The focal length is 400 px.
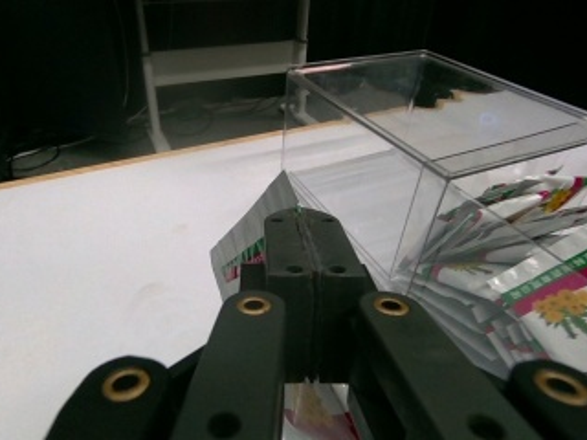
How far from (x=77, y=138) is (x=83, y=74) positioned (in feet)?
1.215

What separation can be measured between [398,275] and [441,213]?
0.197 ft

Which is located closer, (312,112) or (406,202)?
(406,202)

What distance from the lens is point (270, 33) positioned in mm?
1885

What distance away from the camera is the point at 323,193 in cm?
33.1

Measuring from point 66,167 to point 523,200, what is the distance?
65.52 inches

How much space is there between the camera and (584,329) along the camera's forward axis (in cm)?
18.4

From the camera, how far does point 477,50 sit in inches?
52.64

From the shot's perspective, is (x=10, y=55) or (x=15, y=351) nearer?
(x=15, y=351)

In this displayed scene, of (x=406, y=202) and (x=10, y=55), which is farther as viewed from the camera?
(x=10, y=55)

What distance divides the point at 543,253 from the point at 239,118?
1953 mm

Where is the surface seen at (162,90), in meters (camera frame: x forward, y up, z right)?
(1.964, 0.655, -0.666)

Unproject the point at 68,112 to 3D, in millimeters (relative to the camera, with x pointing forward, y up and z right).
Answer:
(1509, 428, -896)

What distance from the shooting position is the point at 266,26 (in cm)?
186.0

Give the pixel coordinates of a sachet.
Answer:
(246, 246)

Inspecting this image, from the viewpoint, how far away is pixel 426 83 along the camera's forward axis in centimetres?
40.3

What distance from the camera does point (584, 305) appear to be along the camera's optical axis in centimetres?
18.2

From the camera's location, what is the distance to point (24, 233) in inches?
12.24
